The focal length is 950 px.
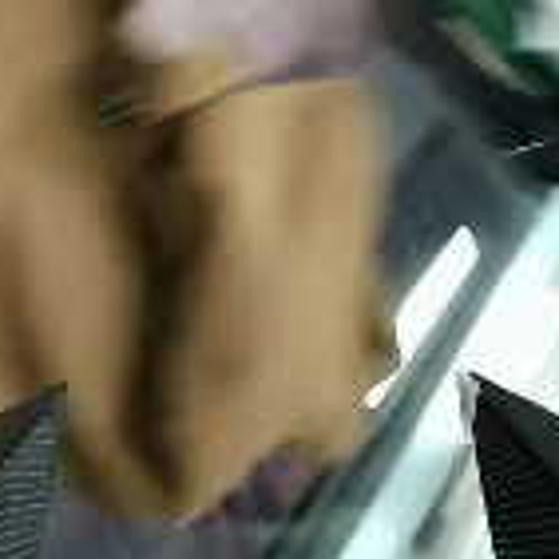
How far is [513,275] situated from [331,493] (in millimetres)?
260

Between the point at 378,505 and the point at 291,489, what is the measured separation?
2.45 inches

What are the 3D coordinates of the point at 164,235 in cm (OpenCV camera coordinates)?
(-5.5, -2.1, 45.6)

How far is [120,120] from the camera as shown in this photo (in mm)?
443

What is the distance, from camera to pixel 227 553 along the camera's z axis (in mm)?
513

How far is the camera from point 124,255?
1.439ft

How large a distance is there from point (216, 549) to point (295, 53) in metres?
0.29

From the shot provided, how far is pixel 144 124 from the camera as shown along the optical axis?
0.45 metres

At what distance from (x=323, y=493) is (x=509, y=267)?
0.27 metres

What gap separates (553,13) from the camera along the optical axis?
71.3 centimetres

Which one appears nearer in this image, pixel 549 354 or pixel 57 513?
pixel 57 513

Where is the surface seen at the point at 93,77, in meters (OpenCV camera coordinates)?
(-0.085, -0.092, 0.432)

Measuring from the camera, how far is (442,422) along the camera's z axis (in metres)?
0.64

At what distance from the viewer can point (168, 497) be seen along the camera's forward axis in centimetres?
43.7

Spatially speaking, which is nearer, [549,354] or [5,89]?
[5,89]

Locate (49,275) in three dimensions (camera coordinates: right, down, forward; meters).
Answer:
(-0.098, -0.002, 0.404)

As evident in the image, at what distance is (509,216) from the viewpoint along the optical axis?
0.77 meters

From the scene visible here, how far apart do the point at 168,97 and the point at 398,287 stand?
0.24m

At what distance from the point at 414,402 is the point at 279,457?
12.8cm

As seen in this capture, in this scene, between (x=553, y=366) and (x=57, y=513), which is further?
(x=553, y=366)

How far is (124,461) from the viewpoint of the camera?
43.0 cm
